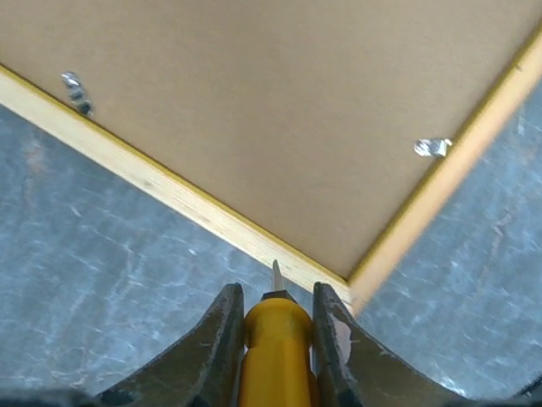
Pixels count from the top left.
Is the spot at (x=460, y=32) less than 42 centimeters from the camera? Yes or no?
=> Yes
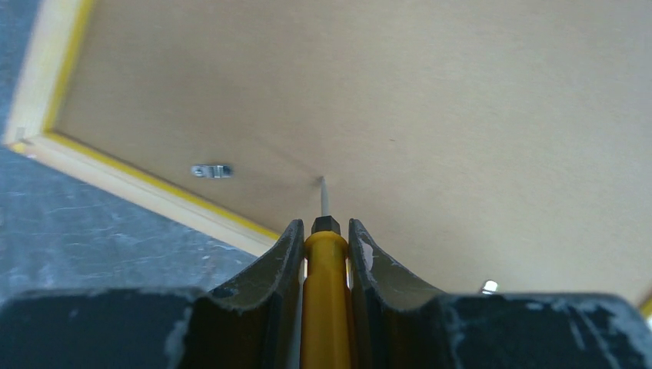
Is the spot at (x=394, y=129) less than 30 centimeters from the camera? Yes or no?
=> Yes
